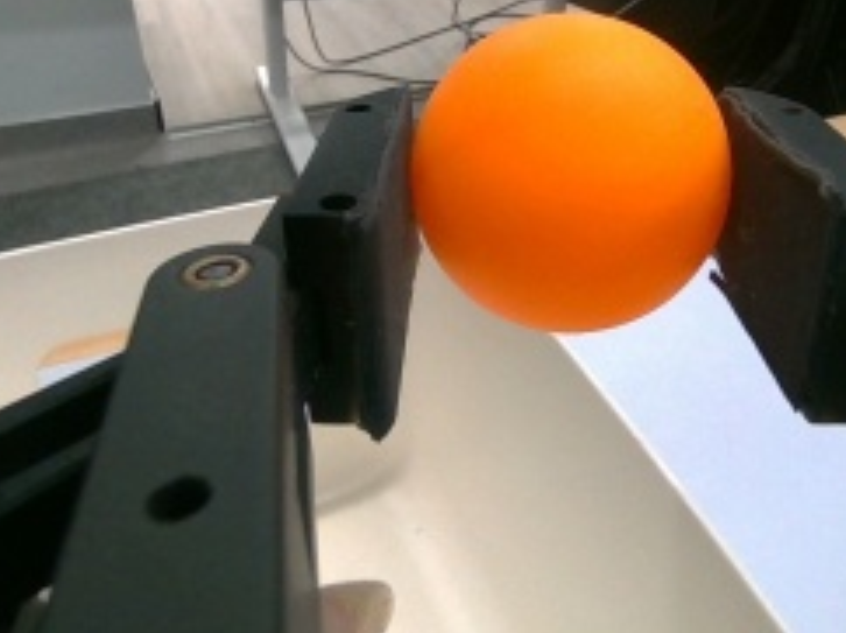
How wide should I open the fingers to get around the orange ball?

4.3 cm

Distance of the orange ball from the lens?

9.7 cm

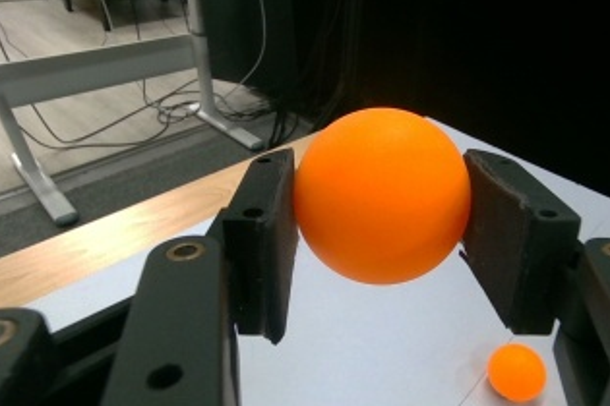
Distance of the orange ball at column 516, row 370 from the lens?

29.3 cm

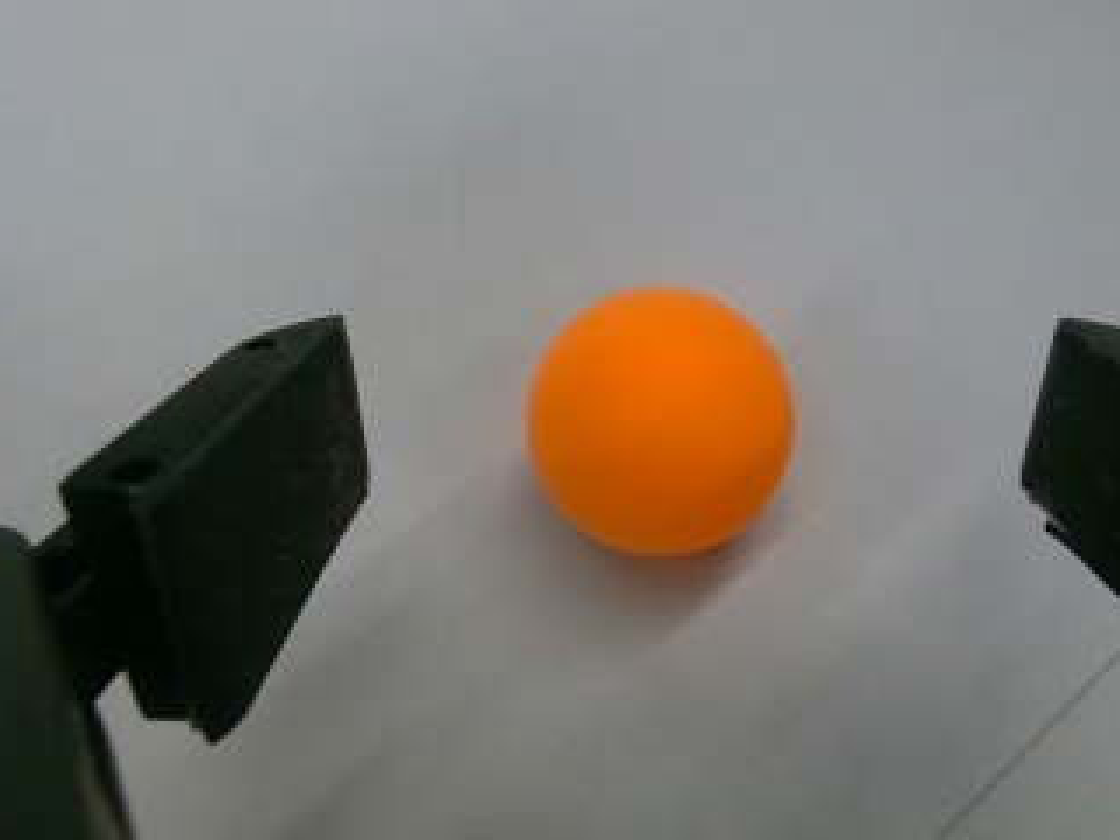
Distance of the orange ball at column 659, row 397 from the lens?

10.2 cm

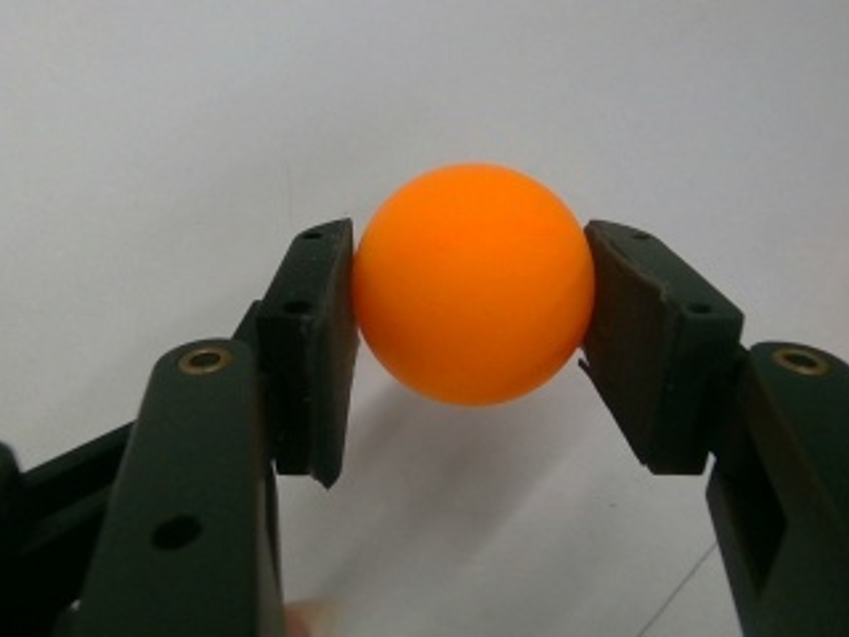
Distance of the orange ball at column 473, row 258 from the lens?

9.3 cm

